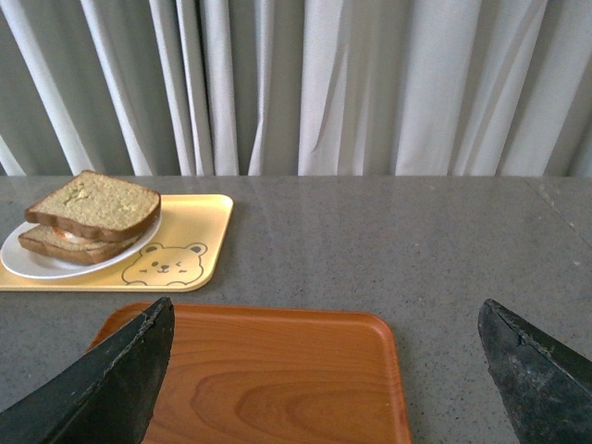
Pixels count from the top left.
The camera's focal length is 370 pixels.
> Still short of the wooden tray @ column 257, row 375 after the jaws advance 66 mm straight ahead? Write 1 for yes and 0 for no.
1
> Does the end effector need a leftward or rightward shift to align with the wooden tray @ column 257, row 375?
Left.
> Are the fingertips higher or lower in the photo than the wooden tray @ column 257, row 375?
Higher.
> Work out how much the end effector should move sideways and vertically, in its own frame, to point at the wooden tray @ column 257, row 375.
Left 45 mm; down 227 mm.
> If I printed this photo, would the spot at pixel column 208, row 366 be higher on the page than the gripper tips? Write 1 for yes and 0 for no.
0.
